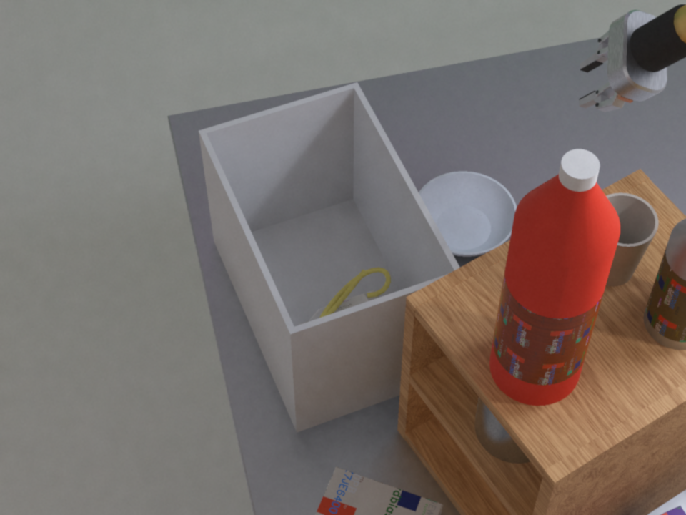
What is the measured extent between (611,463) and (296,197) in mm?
604

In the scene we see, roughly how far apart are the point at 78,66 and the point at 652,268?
67.39 inches

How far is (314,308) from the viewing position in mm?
1678

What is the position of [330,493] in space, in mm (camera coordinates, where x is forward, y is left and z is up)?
(1513, 14, -266)

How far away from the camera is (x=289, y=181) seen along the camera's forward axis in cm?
169.2

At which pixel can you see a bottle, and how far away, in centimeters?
[554, 283], 111.0 centimeters

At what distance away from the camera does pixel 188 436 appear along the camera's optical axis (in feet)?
7.535

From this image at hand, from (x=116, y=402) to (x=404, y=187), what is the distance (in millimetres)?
986

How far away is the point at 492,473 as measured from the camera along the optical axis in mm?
1387

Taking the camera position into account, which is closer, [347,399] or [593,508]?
[593,508]

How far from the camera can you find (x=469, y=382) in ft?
4.288

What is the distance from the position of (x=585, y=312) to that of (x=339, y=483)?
1.548 feet

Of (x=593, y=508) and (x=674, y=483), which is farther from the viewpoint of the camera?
(x=674, y=483)

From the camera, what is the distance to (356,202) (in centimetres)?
176.7

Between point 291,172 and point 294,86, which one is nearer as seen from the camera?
point 291,172

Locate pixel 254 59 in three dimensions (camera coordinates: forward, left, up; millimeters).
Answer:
(2799, 184, 412)

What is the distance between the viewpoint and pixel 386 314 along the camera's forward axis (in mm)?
1448

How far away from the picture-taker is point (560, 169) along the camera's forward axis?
105.3cm
